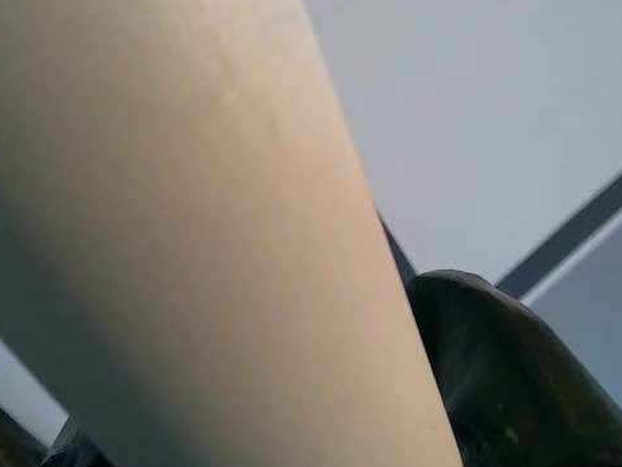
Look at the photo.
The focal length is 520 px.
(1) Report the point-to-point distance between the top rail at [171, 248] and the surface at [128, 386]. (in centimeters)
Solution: They're about 1.8 cm apart.
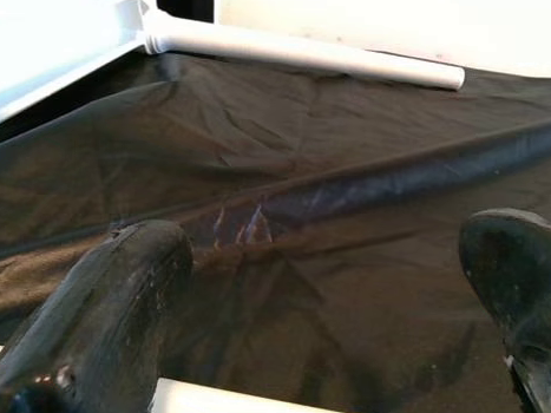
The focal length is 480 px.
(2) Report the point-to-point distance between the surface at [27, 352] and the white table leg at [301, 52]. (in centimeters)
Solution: They're about 52.1 cm apart.
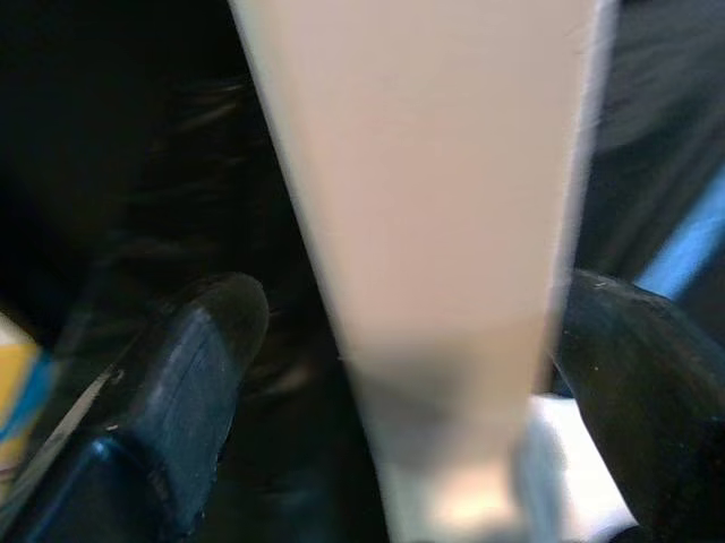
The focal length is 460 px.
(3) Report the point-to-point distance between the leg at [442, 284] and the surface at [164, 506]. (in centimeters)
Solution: They're about 5.2 cm apart.
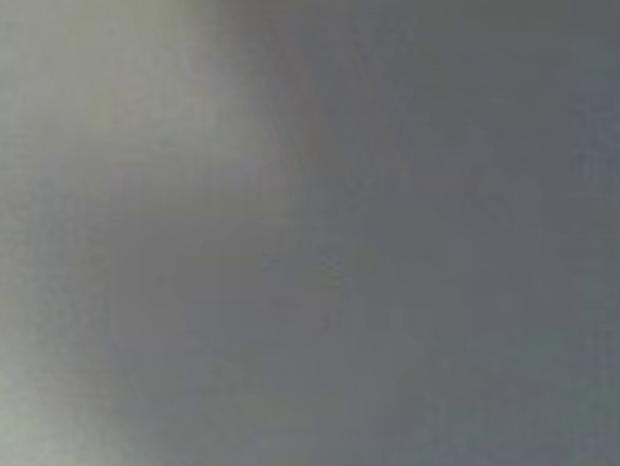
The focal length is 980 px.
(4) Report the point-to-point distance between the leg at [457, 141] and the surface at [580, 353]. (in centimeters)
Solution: They're about 1.8 cm apart.
